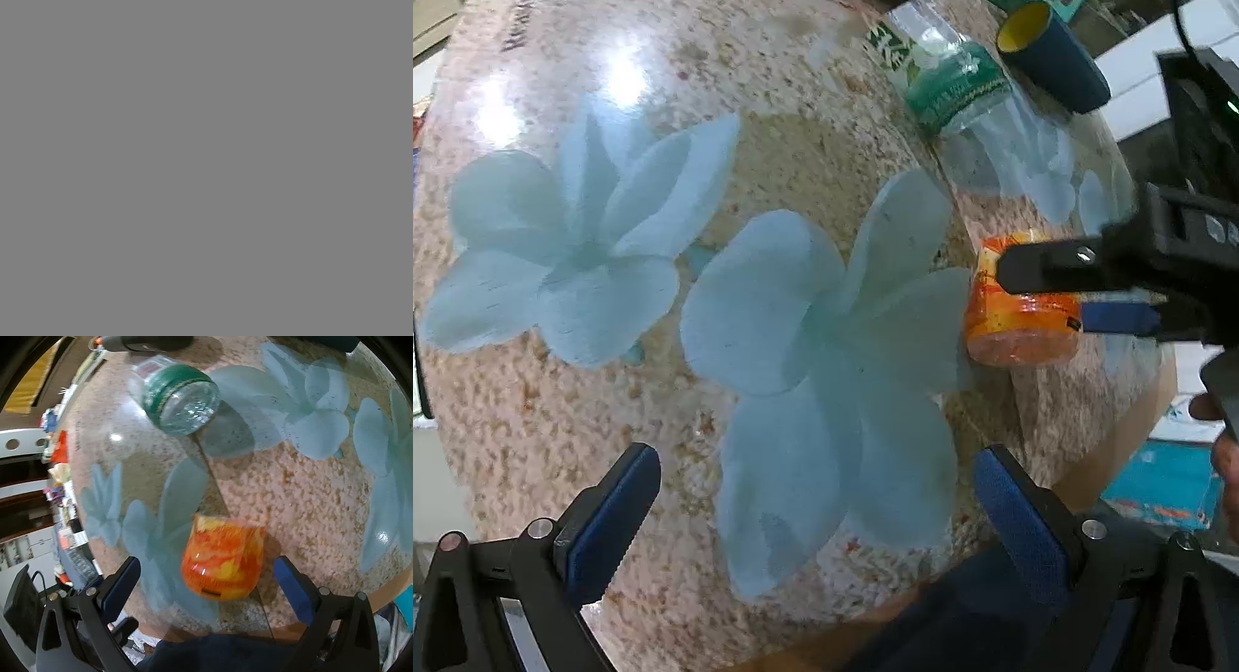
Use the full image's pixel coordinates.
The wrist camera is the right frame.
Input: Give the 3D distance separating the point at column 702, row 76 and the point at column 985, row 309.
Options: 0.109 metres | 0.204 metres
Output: 0.204 metres
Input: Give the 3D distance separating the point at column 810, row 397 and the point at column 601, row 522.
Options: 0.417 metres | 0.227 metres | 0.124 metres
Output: 0.124 metres
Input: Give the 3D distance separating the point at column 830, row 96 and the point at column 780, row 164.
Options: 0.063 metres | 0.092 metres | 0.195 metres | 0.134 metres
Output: 0.063 metres
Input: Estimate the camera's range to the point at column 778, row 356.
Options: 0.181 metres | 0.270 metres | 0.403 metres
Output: 0.181 metres
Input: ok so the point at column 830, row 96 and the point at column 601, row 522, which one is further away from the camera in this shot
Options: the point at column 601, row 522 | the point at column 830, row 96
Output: the point at column 830, row 96
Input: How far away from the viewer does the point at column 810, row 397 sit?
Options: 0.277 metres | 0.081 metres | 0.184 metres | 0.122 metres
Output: 0.184 metres
